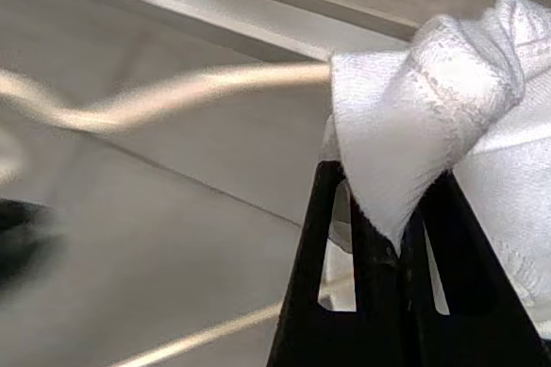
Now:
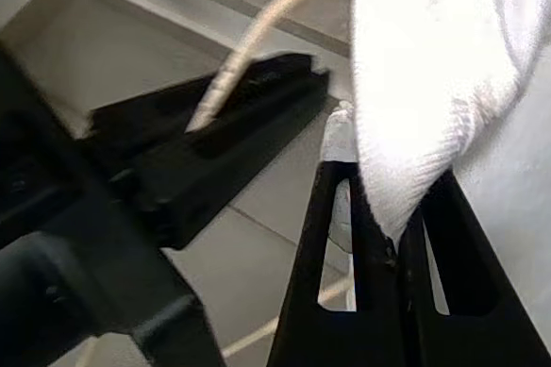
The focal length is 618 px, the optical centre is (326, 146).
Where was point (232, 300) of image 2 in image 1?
[153, 252]
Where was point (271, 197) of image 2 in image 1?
[179, 142]
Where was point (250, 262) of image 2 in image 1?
[166, 211]
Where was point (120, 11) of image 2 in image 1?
out of view
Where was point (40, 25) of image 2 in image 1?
out of view
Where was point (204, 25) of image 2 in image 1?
out of view
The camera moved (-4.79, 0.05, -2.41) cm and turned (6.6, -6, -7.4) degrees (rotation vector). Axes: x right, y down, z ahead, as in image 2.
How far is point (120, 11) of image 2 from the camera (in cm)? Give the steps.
Same point in image 1: out of view, so can't triangulate
Depth: about 139.9 cm
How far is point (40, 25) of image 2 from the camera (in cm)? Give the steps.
Same point in image 1: out of view, so can't triangulate
Depth: about 140.2 cm
